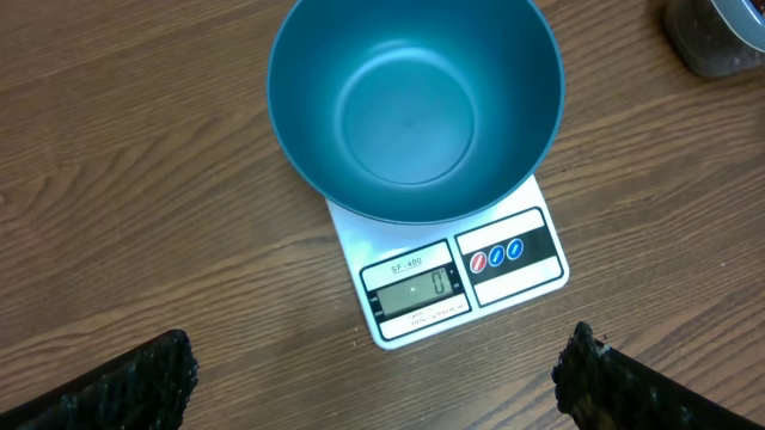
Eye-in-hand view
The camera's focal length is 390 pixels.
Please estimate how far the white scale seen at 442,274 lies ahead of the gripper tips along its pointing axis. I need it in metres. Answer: 0.164 metres
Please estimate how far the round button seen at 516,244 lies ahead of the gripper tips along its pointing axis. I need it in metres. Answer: 0.176 metres
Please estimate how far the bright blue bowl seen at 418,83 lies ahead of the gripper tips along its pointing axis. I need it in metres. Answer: 0.230 metres
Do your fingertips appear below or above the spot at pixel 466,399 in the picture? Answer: above
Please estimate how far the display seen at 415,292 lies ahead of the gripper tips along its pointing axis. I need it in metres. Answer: 0.157 metres
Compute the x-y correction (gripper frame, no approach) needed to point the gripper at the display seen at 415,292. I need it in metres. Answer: 0.023 metres to the right, 0.101 metres down
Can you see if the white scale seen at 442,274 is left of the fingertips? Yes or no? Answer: no
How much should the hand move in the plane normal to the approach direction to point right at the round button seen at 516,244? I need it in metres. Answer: 0.098 metres to the right, 0.072 metres down
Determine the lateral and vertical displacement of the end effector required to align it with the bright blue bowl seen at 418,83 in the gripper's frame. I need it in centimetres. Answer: 2.6 centimetres to the right, 3.4 centimetres up
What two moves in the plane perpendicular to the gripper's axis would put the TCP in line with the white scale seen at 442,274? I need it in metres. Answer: 0.043 metres to the right, 0.090 metres down
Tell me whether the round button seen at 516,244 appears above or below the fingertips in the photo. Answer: above
